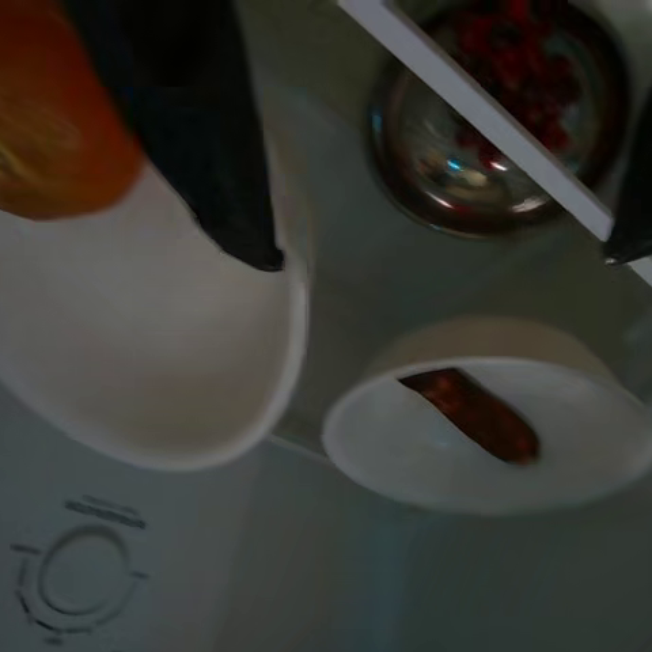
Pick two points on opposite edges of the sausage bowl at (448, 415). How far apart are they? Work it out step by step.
Physical size ≈ 13.7 cm
Edge pixels: (328, 415), (648, 415)
Apparent size = 648 - 328 = 320 px
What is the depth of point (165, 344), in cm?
21.0
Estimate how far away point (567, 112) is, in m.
0.370
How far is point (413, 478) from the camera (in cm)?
30.8
